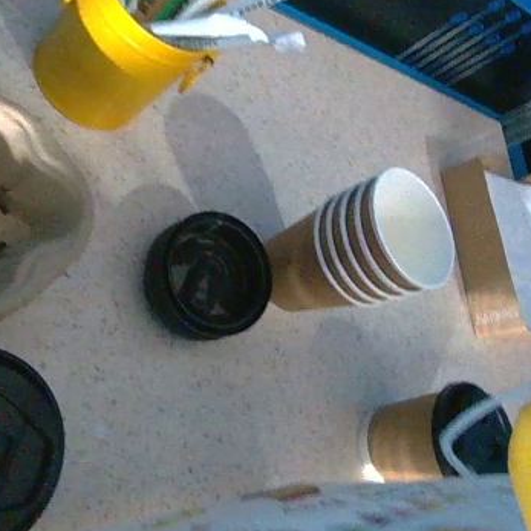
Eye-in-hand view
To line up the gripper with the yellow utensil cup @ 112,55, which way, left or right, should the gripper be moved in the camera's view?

left

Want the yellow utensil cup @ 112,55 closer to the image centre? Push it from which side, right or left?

left

